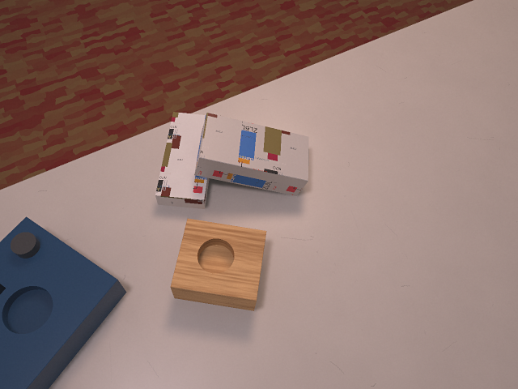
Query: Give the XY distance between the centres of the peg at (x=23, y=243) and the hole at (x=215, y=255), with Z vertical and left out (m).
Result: 0.186 m
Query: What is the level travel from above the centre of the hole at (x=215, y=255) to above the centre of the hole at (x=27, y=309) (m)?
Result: 0.180 m
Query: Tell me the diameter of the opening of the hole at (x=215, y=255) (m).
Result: 0.038 m
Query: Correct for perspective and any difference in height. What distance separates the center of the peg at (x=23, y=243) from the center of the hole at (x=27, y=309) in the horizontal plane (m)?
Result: 0.063 m
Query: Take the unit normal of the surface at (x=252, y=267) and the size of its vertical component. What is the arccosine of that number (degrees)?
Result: 0°
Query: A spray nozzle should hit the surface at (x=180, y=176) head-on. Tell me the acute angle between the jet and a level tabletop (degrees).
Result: 90°
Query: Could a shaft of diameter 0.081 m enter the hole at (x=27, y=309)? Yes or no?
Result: no
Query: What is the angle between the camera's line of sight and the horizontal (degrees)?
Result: 61°
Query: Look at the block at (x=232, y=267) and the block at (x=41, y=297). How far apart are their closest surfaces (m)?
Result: 0.051 m
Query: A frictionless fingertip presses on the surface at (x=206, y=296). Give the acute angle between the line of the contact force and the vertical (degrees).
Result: 89°
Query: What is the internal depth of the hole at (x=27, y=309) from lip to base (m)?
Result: 0.012 m
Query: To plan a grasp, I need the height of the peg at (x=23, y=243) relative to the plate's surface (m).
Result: 0.011 m
